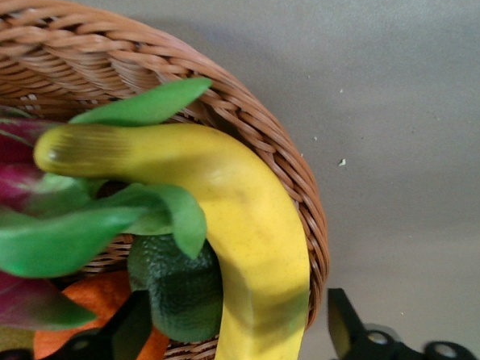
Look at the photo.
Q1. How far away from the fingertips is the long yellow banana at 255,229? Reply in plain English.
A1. The long yellow banana at 255,229 is located 6.6 cm from the end effector's fingertips.

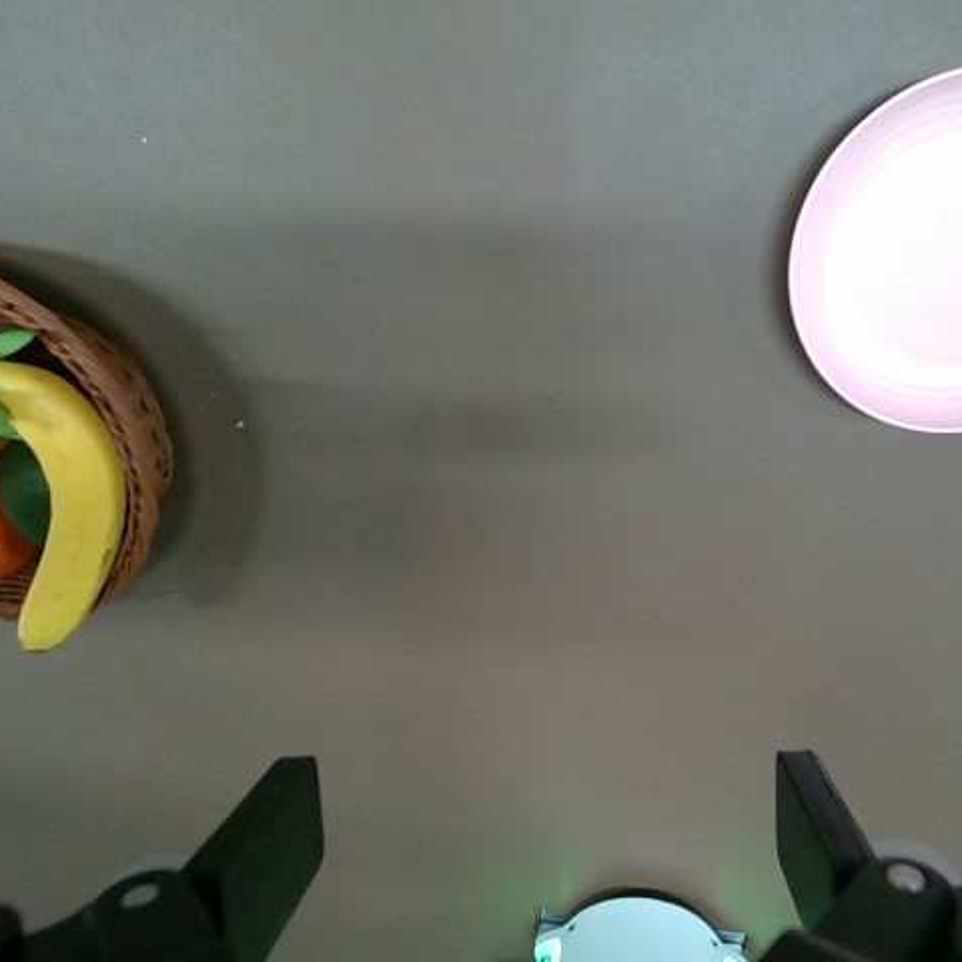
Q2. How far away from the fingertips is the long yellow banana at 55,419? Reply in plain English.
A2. The long yellow banana at 55,419 is located 40.5 cm from the end effector's fingertips.

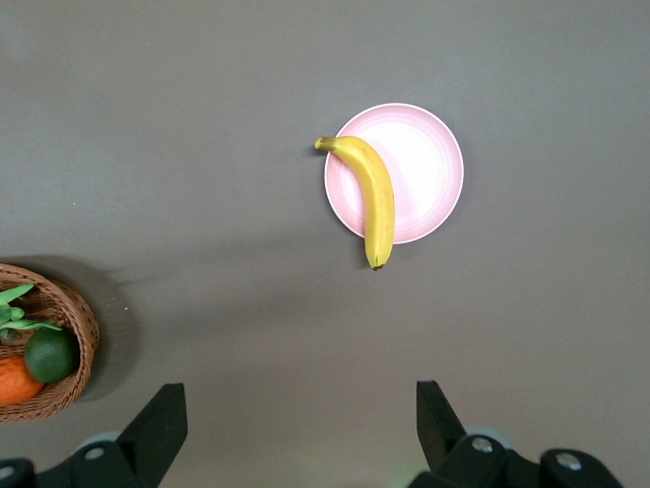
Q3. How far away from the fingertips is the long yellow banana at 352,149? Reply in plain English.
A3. The long yellow banana at 352,149 is located 42.1 cm from the end effector's fingertips.

